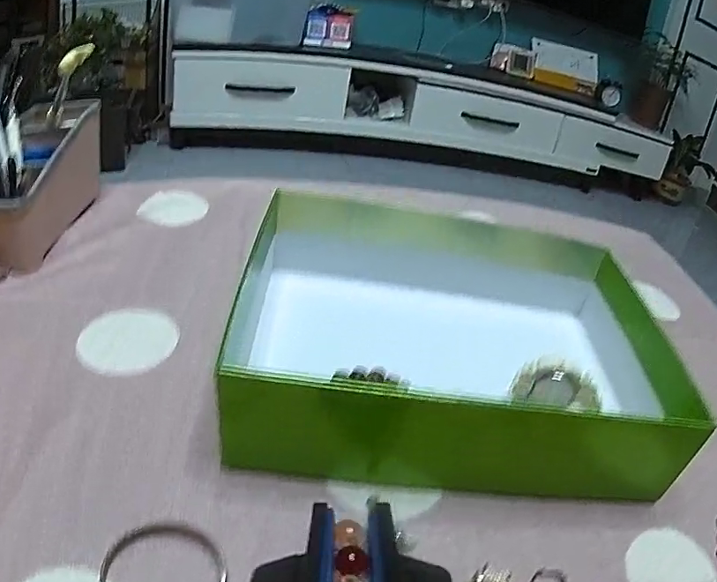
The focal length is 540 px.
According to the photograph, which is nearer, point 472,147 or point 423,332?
point 423,332

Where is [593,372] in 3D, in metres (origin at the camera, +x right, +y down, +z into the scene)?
(0.187, 0.059, 0.398)

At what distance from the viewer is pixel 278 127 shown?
6.097 ft

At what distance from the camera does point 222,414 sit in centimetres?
25.2

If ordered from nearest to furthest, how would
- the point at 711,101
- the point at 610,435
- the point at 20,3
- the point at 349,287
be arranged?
the point at 610,435 < the point at 349,287 < the point at 711,101 < the point at 20,3

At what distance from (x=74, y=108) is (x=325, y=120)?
1.474 metres

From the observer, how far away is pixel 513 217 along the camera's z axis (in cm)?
61.0

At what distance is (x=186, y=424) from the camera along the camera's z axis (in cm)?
29.8

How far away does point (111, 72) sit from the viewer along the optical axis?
1.730m

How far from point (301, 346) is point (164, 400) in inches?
4.02

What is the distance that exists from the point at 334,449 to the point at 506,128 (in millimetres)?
1937

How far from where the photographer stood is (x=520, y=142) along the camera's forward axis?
6.613ft

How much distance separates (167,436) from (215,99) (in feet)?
5.568

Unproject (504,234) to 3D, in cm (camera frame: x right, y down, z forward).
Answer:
(11.5, -4.8, 42.2)

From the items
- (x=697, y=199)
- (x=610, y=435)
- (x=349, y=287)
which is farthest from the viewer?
(x=697, y=199)

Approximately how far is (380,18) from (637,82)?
1222 millimetres

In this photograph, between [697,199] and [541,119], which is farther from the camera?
[697,199]

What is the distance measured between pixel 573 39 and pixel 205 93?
1.548 m

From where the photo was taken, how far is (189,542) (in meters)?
0.235

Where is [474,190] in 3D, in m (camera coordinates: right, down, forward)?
(0.413, -0.369, 1.912)

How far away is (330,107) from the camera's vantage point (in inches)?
72.81

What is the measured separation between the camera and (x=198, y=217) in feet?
1.669

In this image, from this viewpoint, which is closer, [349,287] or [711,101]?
[349,287]
